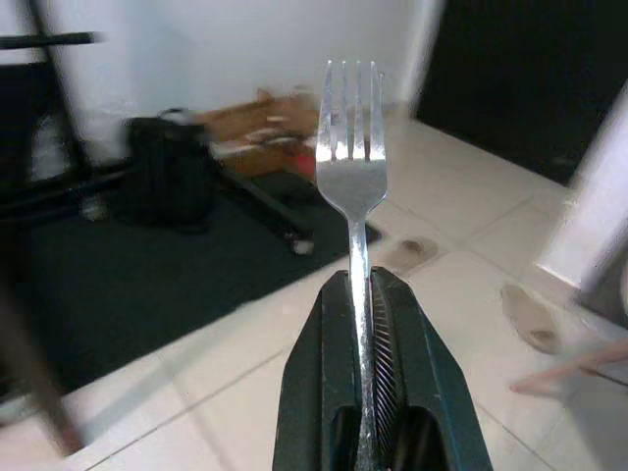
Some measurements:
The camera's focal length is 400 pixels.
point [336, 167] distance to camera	12.6 cm
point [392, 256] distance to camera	128.8 cm
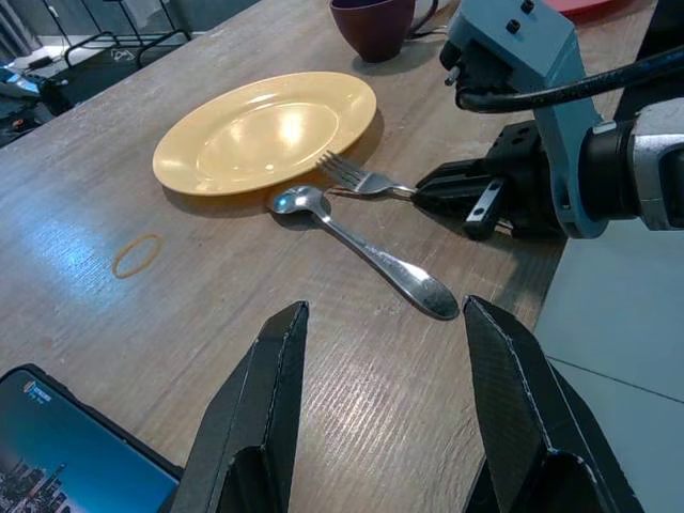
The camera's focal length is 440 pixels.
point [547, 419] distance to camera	6.8 cm
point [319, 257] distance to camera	28.7 cm
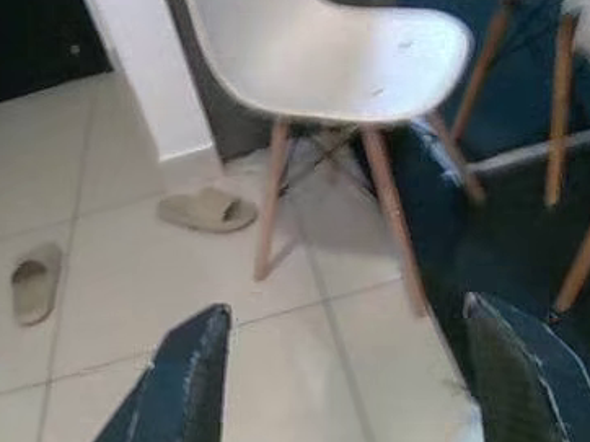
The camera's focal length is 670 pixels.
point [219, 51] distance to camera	103.3 cm
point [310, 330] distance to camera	114.1 cm
